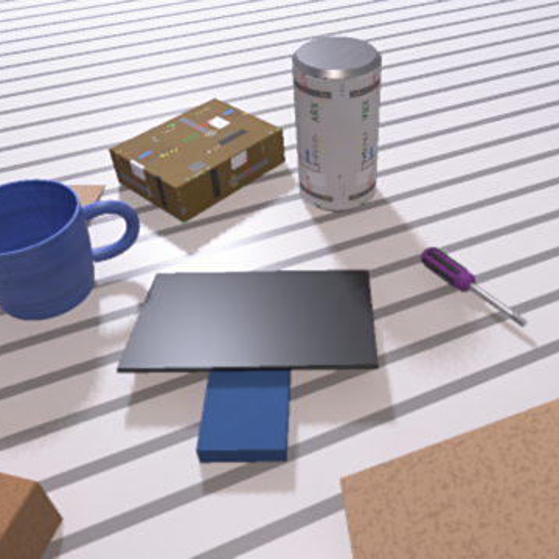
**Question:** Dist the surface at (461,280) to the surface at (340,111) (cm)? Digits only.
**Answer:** 14.8

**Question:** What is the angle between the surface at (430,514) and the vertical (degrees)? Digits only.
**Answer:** 66

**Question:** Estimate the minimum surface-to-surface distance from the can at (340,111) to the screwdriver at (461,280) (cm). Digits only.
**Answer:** 7.8

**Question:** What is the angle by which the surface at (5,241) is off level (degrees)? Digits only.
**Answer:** 82

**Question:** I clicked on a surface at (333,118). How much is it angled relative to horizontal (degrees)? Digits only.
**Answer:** 90

